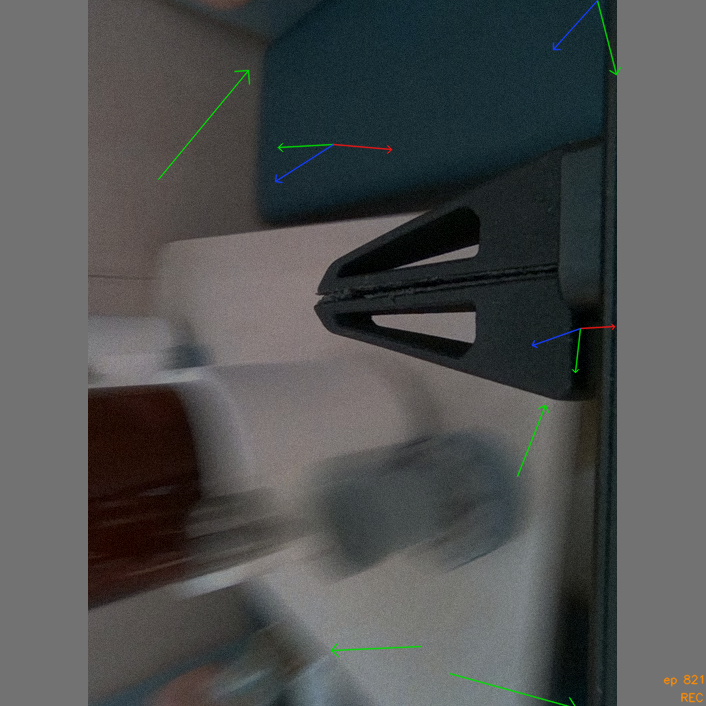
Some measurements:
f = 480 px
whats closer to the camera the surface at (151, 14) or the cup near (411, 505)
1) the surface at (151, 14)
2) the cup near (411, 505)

2

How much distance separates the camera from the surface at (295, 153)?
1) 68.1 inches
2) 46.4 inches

2

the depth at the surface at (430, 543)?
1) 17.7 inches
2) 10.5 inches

1

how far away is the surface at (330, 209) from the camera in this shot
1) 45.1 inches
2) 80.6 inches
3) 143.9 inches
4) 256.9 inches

1

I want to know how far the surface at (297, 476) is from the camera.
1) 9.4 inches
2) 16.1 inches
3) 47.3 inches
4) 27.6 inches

2

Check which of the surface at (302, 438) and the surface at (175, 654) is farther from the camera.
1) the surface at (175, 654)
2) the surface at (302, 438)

1

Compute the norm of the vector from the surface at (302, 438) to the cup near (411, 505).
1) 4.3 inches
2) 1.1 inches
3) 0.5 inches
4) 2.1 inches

1

